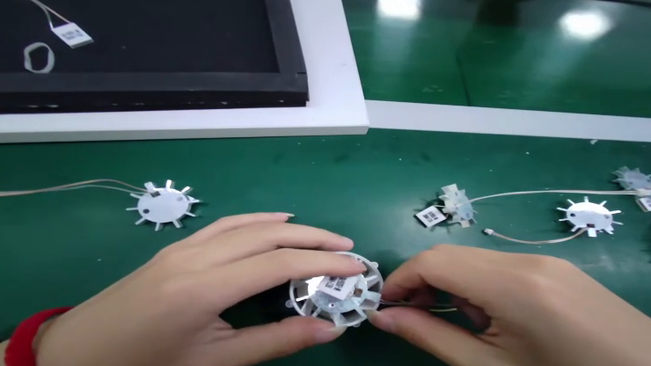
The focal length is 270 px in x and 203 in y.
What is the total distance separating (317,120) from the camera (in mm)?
218

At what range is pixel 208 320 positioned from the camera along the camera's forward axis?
99 millimetres

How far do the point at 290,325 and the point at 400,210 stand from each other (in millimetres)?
125

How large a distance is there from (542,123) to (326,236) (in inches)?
10.38

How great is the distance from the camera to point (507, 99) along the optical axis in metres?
1.030

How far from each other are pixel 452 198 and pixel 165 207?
0.194 metres

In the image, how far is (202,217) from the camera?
0.191 metres

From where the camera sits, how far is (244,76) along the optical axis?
0.650 ft

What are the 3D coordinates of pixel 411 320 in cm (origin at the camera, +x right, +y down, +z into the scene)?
(3.9, 8.1, 11.1)

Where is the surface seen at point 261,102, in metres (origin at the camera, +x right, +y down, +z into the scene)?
(-0.044, -0.075, 0.208)

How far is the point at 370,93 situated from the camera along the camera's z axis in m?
2.056

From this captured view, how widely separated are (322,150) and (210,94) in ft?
0.295

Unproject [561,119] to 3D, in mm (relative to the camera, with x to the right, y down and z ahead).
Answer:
(234, -83, 260)

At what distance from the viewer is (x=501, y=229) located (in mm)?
196

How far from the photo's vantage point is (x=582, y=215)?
0.194 meters

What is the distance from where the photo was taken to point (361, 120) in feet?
0.727
